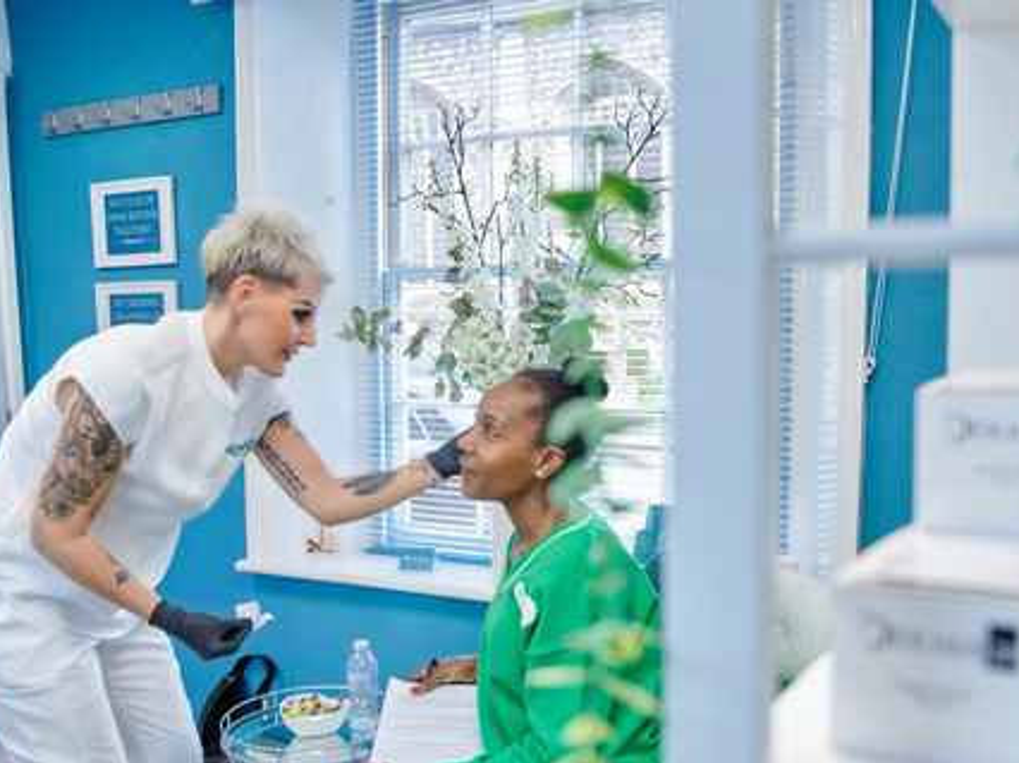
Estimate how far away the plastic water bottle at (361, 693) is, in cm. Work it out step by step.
Endpoints: (361, 639), (365, 747)
Actual size: about 25.0 cm
Size in pixels = sqrt((365 - 361)^2 + (747 - 639)^2) = 108 px
Focal length: about 1090 px
Depth = focal length * actual size / size in pixels = 1090 * 25.0 / 108 = 252.3 cm
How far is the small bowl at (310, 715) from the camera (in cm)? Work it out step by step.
Endpoints: (279, 710), (348, 710)
Actual size: about 15.0 cm
Size in pixels = 348 - 279 = 69 px
Depth = focal length * actual size / size in pixels = 1090 * 15.0 / 69 = 237.0 cm
